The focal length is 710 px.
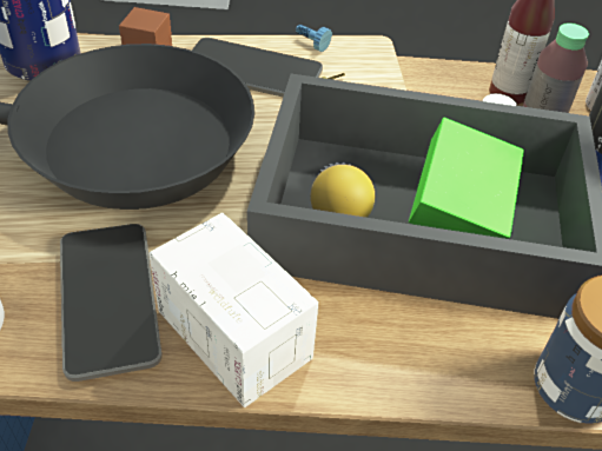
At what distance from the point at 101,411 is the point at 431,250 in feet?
0.951

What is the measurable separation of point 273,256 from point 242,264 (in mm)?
78

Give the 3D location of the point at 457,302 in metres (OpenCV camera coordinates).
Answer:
(0.138, 0.067, 0.623)

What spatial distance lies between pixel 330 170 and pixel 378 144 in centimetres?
12.5

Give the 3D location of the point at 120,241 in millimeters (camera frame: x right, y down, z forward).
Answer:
(-162, 15, 646)

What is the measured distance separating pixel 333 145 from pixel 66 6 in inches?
12.92

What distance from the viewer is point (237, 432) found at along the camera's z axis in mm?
1530

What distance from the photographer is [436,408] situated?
1.813 ft

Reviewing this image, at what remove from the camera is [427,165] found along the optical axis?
654 mm

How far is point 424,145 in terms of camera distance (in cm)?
74.1

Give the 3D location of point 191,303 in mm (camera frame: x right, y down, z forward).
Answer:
(-81, 57, 527)

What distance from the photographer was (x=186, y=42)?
88.7 centimetres

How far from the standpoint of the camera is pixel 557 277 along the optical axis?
0.579 m

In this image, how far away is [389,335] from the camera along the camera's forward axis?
59.8cm

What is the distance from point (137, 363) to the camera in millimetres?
560

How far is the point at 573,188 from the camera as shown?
0.667 metres
